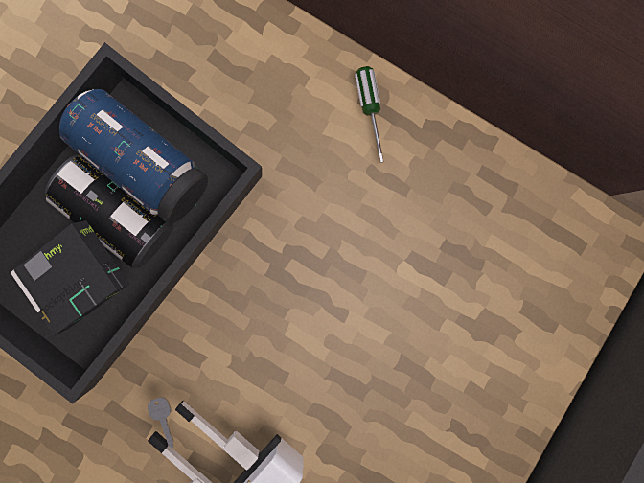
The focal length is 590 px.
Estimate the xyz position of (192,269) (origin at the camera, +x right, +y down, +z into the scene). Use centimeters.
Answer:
(-14.6, 3.2, 65.9)

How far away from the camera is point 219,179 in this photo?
662mm

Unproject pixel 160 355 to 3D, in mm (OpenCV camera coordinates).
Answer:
(-180, 127, 653)

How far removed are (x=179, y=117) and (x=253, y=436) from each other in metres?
0.36

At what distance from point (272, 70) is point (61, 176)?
10.20 inches

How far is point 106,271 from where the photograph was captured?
56.8 cm

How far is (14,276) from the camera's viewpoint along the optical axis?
58.3 centimetres

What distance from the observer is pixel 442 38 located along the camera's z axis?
740mm

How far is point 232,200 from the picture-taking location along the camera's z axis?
59.1cm

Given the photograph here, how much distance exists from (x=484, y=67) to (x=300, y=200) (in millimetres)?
294

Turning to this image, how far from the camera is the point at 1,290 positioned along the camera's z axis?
63.6cm

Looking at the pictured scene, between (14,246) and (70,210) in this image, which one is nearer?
(70,210)

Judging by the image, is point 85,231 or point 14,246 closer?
point 85,231

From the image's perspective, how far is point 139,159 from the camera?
0.55m

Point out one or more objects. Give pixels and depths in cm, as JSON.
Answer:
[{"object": "can", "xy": [106, 211], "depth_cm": 58.5}, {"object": "box", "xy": [69, 277], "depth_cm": 57.2}, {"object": "screwdriver", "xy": [369, 99], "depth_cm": 66.1}, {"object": "jar", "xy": [132, 154], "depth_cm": 54.8}]

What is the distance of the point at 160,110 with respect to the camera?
2.157 ft

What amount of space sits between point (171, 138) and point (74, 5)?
0.19 m
